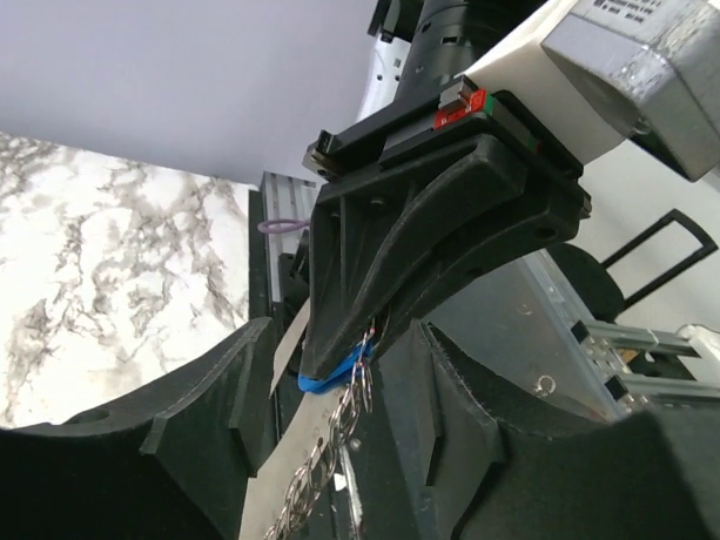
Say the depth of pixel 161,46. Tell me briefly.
Roughly 62.0 cm from the viewpoint.
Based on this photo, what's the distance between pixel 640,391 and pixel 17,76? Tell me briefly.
I'd say 99.0 cm.
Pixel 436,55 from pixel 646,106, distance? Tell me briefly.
~10.4 cm
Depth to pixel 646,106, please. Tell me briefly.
Somewhere near 9.8 cm.
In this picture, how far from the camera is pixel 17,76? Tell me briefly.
Approximately 61.2 cm.
